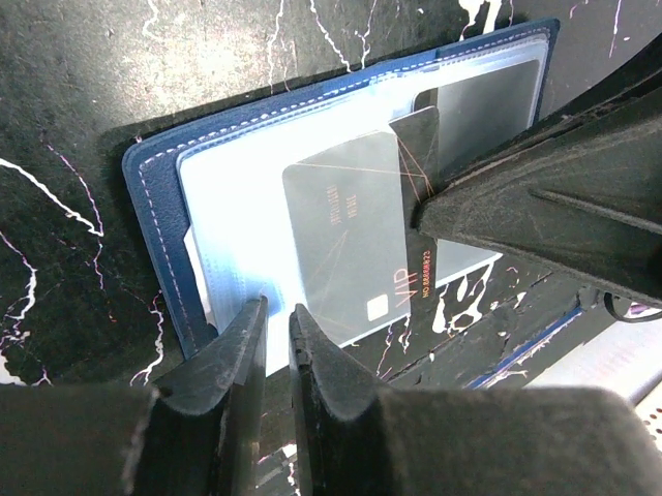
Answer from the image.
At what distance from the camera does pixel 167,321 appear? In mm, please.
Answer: ~136 millimetres.
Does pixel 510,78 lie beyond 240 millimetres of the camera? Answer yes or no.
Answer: No.
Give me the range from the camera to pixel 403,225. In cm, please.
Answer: ~16.7 centimetres.
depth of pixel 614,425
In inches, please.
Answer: ~1.3 inches.
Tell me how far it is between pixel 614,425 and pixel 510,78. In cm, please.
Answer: ~15.8 centimetres.
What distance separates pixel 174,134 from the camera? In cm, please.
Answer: ~10.6 centimetres.
